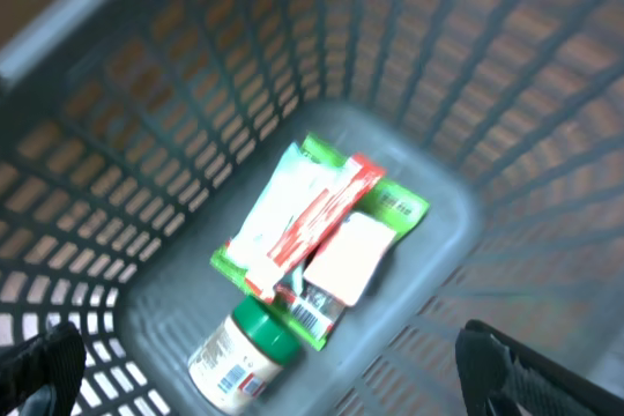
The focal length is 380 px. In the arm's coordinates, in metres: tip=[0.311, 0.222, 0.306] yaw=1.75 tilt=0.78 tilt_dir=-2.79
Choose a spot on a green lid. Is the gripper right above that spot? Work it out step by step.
Green lid: at (273, 339)
Where the gripper would land: (319, 331)
Error right in the picture ≈ -0.036 m
Error up in the picture ≈ -0.006 m
Picture right, in the arm's axes = (cos(yaw), sin(yaw)) = (cos(1.75), sin(1.75)) = (-0.178, 0.984)
Picture up, in the arm's axes = (-sin(yaw), cos(yaw)) = (-0.984, -0.178)
Move = error right × picture right + error up × picture up = -0.036 × (-0.178, 0.984) + (-0.006) × (-0.984, -0.178) = (0.012, -0.034) m
Target = tip + move = (0.311, 0.222) + (0.012, -0.034) = (0.323, 0.188) m
Distance to move = √(0.012² + (-0.034)²) = 0.036 m
Lined up (within 0.02 m)? 0.036 ≥ 0.02, so no
